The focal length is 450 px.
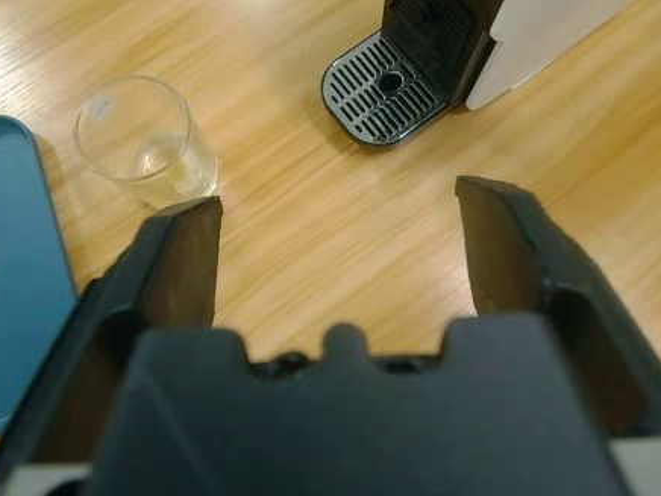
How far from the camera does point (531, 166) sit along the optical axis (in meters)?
0.36

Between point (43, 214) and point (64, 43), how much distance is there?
155 mm

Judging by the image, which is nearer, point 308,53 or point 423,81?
point 423,81

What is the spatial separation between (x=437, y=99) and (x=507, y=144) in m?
0.07

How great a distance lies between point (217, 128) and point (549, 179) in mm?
271

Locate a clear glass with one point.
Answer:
[146, 141]

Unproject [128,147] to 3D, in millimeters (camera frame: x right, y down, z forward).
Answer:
(-165, -82, 366)

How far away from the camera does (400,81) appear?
34.8cm

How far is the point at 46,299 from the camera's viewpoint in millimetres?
341

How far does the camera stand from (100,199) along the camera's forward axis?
358 millimetres

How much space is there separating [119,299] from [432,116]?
31.2 centimetres

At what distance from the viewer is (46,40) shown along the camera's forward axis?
1.268 feet

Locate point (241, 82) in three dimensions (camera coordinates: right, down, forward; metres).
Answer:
(-0.075, -0.140, 0.376)

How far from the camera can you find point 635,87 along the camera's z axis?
1.210ft

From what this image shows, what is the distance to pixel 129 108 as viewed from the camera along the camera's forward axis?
31.8cm

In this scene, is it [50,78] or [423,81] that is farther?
[50,78]

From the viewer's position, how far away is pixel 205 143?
1.091 ft

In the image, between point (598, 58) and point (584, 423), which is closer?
point (584, 423)
